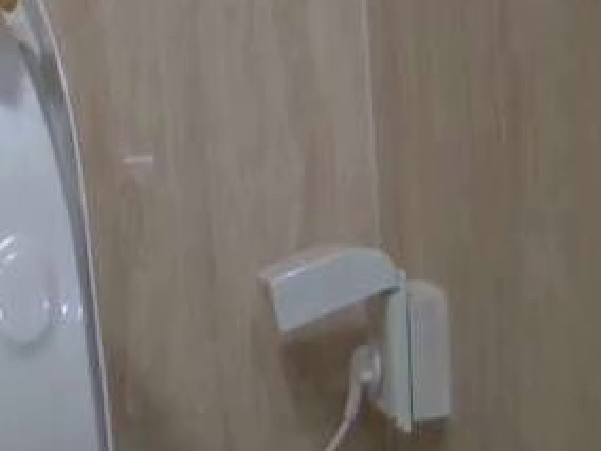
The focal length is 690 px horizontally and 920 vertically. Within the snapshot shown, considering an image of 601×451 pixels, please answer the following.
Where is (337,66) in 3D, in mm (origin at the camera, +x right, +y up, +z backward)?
(31, 111, -683)

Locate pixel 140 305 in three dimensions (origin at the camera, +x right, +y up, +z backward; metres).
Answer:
(-0.148, -0.056, -0.616)

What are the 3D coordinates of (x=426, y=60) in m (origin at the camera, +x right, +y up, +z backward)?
(0.104, 0.104, -0.631)

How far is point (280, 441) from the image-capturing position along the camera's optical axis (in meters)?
0.633

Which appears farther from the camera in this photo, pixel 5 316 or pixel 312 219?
pixel 312 219

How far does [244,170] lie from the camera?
65.3 cm

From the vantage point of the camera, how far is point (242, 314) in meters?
0.638

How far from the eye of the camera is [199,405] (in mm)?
619

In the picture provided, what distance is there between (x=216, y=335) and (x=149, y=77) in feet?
0.632

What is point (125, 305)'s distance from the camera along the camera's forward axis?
0.613 m

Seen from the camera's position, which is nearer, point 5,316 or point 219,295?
point 5,316

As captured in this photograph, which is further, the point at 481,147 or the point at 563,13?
the point at 481,147

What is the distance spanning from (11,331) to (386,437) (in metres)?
0.410

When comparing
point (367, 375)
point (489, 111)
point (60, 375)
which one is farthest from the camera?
point (367, 375)

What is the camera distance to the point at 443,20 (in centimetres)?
59.7

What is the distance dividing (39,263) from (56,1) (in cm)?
34.2

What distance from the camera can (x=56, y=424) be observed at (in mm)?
330

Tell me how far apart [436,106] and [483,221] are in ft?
0.333

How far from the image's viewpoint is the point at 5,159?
1.208 feet

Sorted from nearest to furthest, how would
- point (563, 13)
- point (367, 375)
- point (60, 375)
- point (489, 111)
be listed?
point (60, 375), point (563, 13), point (489, 111), point (367, 375)

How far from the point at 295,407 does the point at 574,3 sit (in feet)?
1.116

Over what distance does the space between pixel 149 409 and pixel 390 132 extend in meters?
0.302

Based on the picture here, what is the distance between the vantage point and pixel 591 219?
0.432 metres
